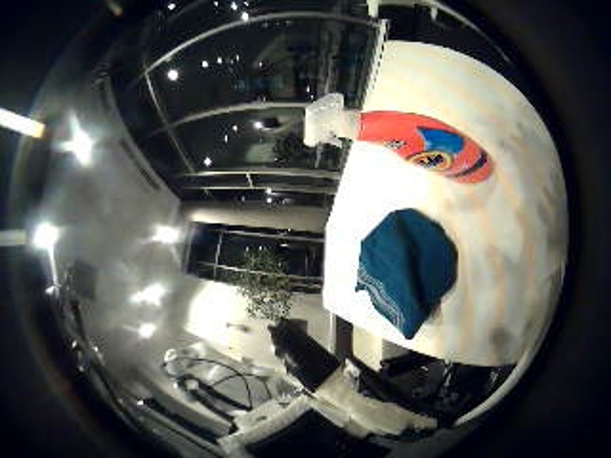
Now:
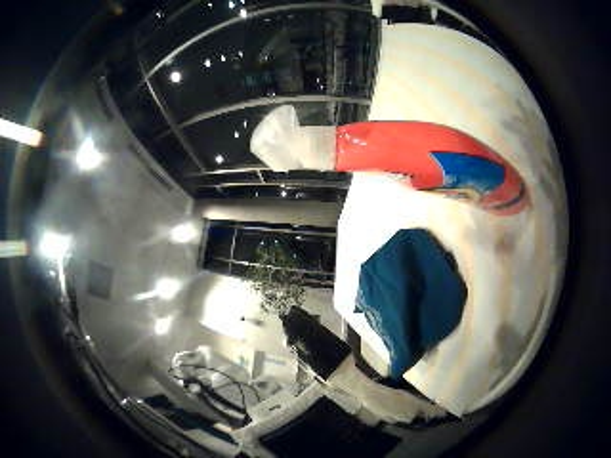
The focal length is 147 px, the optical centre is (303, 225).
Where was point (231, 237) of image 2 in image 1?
[217, 241]
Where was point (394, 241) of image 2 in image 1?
[390, 217]
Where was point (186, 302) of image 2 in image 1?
[170, 306]
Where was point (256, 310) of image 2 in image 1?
[243, 315]
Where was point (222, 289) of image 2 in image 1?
[207, 294]
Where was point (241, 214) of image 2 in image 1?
[227, 218]
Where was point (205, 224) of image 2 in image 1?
[190, 227]
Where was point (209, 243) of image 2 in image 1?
[193, 246]
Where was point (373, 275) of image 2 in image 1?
[372, 249]
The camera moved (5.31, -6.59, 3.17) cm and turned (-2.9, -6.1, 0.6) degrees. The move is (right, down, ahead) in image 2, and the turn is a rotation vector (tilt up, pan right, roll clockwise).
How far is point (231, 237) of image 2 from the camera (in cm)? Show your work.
In image 1: (217, 241)
Lens distortion: too large to triangulate
Depth by eye ≈ 403.6 cm
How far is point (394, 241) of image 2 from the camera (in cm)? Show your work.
In image 1: (390, 217)
Lens distortion: too large to triangulate
Depth by eye ≈ 26.4 cm
